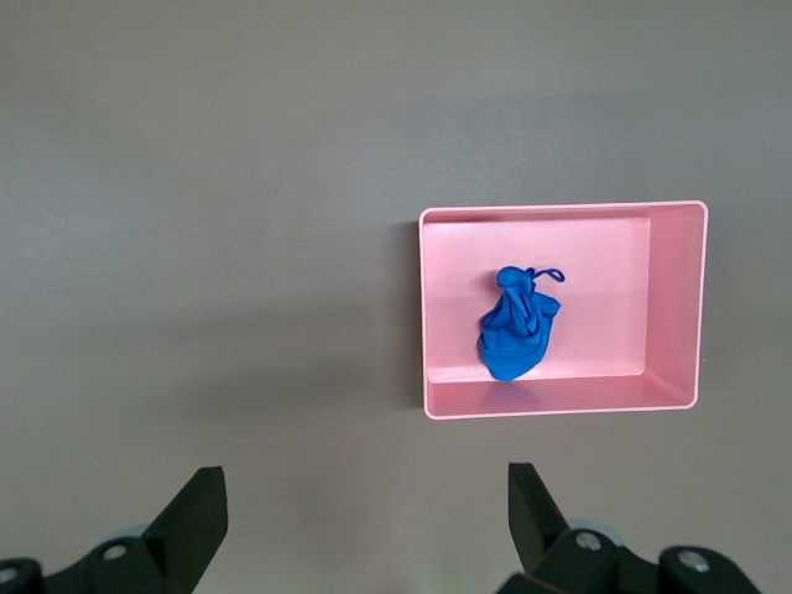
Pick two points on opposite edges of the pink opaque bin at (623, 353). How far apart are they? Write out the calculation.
True size ≈ 33.0 cm
Edge pixels: (422, 314), (700, 306)
Size in the image = √((700 - 422)² + (314 - 306)²) = 278 px
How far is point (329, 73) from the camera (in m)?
0.58
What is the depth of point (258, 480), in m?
0.66
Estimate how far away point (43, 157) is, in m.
0.59
